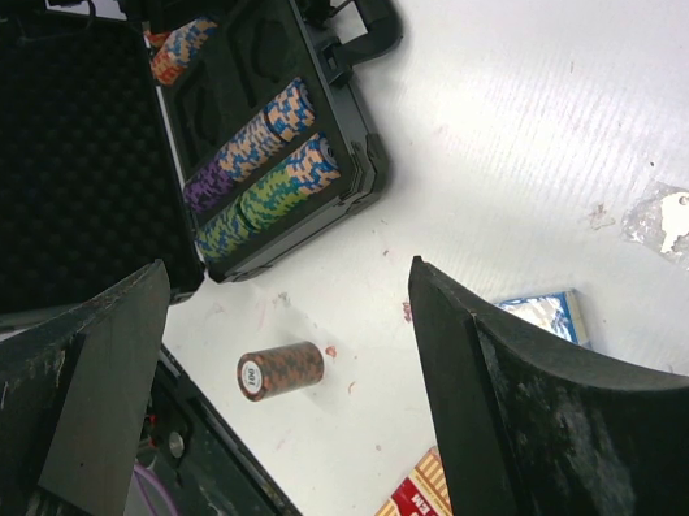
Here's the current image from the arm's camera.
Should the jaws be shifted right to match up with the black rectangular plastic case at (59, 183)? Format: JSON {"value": false}
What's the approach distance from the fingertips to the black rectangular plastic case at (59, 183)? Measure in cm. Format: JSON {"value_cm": 24.8}
